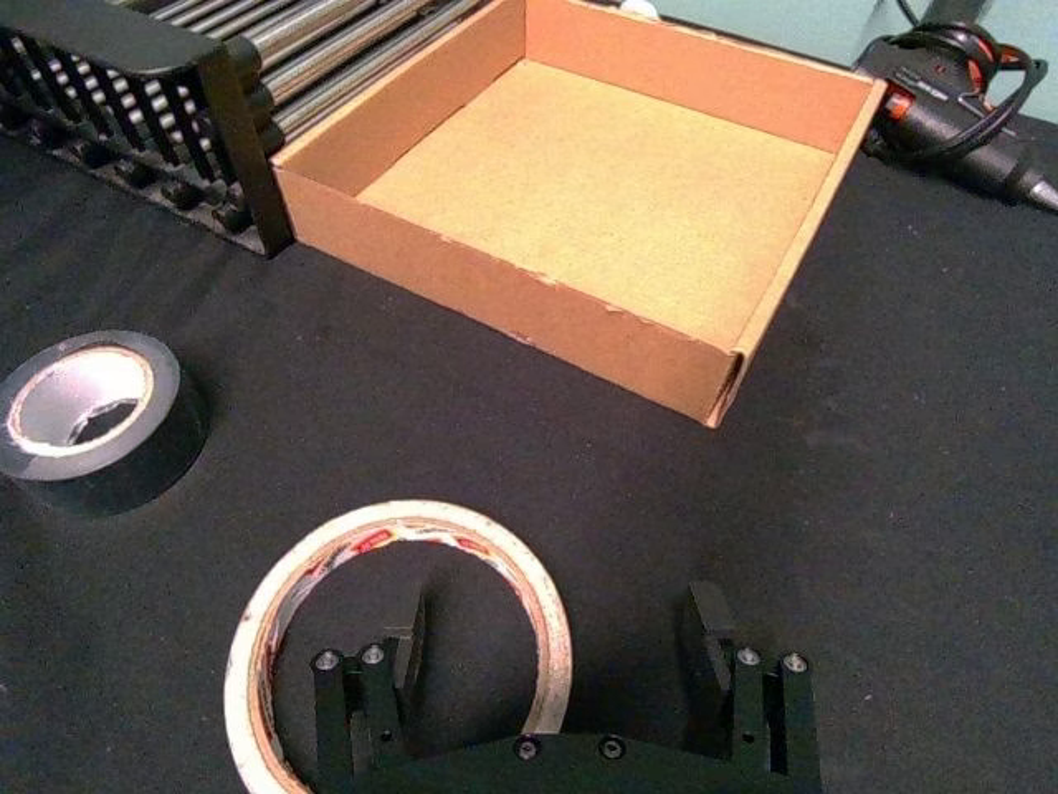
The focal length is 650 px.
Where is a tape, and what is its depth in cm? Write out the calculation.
Position in the image: (104, 414)
Endpoints: (103, 331), (103, 513)
Span in the image = 513 - 331 = 182 px
Real span ~ 6.2 cm
Distance from the camera = focal length * real span / span in the image = 650 * 6.2 / 182 = 22.1 cm
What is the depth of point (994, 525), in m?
0.209
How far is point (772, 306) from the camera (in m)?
0.211
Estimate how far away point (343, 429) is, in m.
0.229
